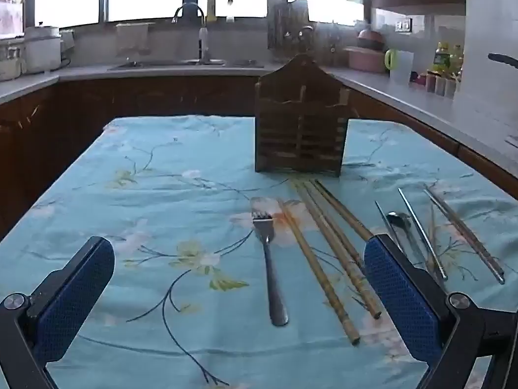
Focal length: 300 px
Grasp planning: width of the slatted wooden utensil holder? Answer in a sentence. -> The slatted wooden utensil holder measures 0.144 meters across.
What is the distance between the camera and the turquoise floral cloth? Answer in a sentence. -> The distance from the camera to the turquoise floral cloth is 0.168 meters.
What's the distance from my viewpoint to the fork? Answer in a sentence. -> The picture puts the fork at a depth of 0.345 meters.
